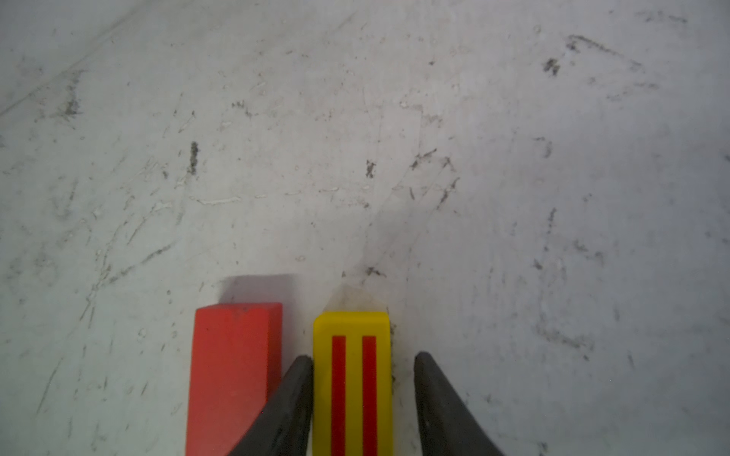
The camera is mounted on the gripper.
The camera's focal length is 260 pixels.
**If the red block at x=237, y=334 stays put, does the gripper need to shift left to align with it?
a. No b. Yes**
b. Yes

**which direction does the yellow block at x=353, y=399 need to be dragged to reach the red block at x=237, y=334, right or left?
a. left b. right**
a. left

